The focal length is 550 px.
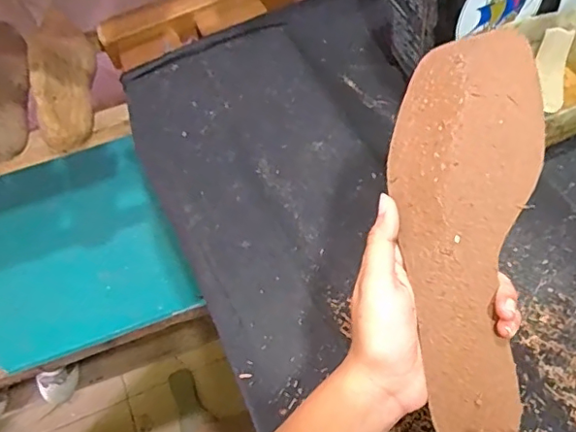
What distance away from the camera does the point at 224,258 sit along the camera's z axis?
55.1cm

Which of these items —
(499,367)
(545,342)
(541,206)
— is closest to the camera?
(499,367)

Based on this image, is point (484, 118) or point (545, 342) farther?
point (545, 342)

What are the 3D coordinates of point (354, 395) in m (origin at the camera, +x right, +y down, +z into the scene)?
(0.037, 0.100, 0.292)

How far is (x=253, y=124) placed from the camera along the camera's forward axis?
2.153 ft

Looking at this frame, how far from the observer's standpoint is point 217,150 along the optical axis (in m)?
0.64

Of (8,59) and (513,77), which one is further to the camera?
(8,59)

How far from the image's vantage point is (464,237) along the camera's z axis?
294mm

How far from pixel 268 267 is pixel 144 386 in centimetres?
104.4

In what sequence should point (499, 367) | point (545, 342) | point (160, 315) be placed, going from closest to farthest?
1. point (499, 367)
2. point (545, 342)
3. point (160, 315)

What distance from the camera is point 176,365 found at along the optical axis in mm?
1422

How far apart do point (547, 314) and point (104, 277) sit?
27.14 inches

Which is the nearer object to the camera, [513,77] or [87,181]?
[513,77]

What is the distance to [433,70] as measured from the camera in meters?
0.32

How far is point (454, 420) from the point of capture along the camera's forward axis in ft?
0.96

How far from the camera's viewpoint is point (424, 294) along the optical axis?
300mm

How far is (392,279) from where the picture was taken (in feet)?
0.96

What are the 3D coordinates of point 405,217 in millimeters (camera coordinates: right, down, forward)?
(69, 2, 311)

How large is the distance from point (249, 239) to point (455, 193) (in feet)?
0.97

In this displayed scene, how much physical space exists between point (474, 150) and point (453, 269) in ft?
0.22

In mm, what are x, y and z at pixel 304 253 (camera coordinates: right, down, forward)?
(19, 39, 545)

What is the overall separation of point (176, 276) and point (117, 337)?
0.12m

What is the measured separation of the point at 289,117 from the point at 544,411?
0.41m
